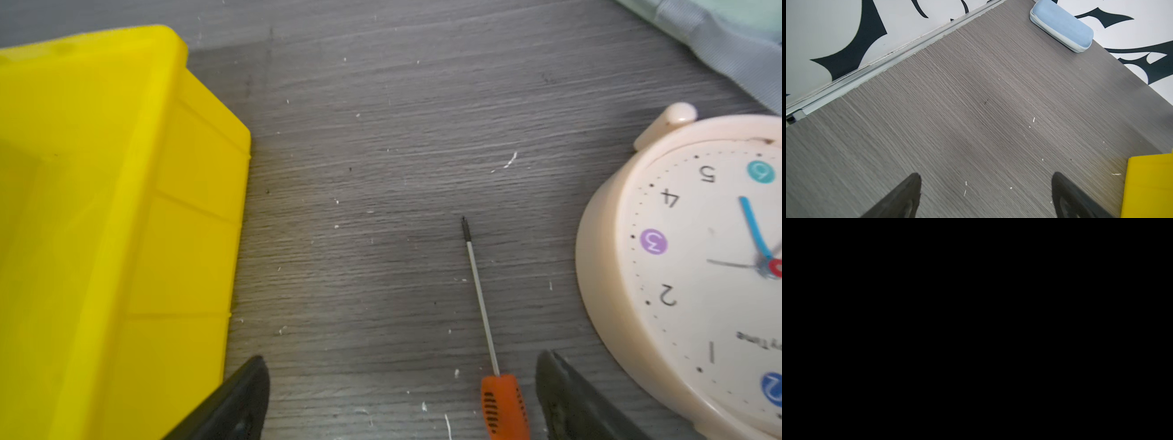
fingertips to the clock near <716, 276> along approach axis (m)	0.030
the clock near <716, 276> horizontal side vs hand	right
